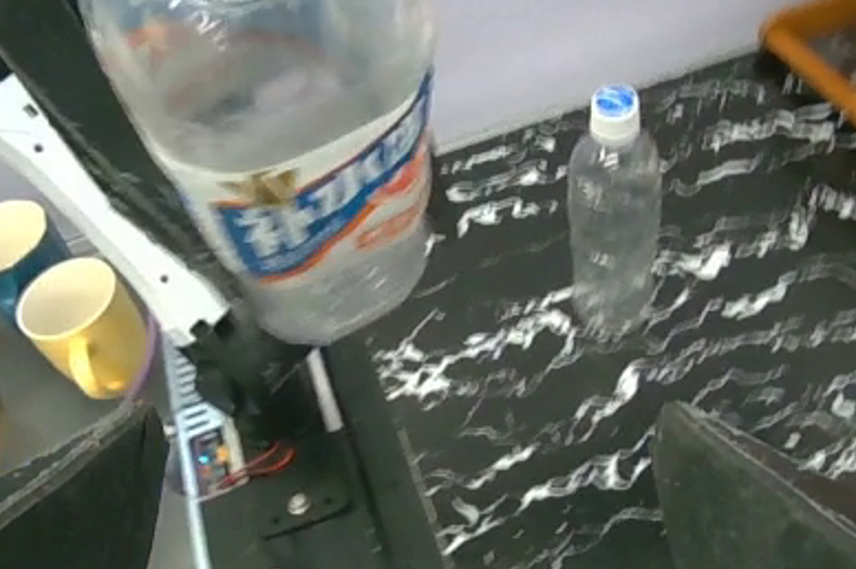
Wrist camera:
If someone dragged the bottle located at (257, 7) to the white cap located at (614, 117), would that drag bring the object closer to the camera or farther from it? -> farther
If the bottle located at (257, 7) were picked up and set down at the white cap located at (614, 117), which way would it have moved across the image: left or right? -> right
